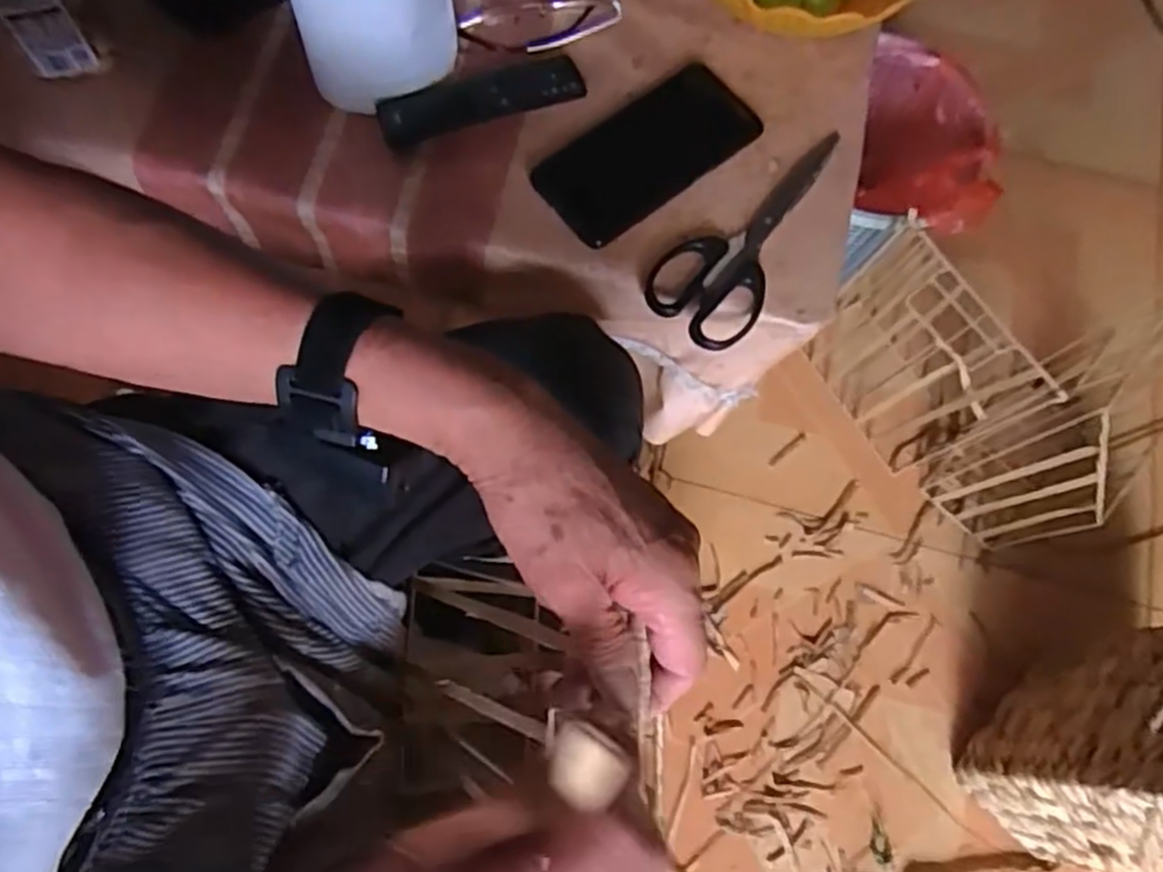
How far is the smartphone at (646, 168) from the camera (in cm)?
55.1
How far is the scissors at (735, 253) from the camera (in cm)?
53.4
